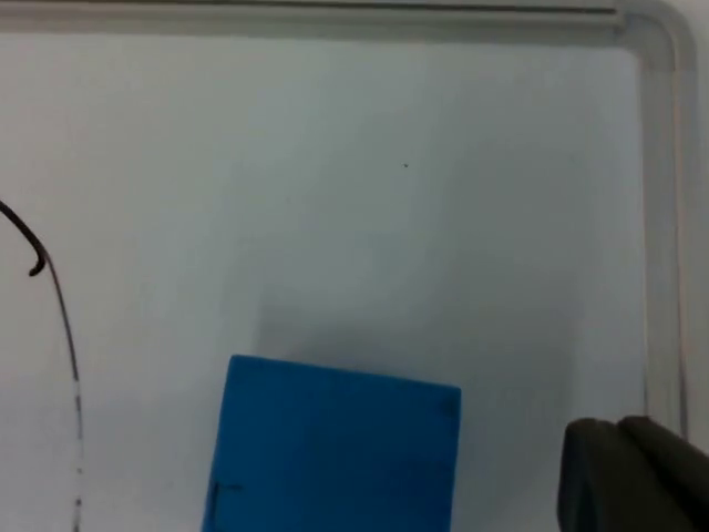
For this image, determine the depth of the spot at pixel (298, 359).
19.5 centimetres, roughly.
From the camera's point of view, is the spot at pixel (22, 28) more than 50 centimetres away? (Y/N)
N
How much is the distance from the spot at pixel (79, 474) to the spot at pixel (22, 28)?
Somewhere around 14.2 centimetres.
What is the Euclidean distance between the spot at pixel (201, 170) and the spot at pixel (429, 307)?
Somewhere around 8.1 centimetres.
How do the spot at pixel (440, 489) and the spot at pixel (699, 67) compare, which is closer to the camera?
The spot at pixel (440, 489) is closer.
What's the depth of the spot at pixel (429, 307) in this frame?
Maybe 19.7 centimetres.
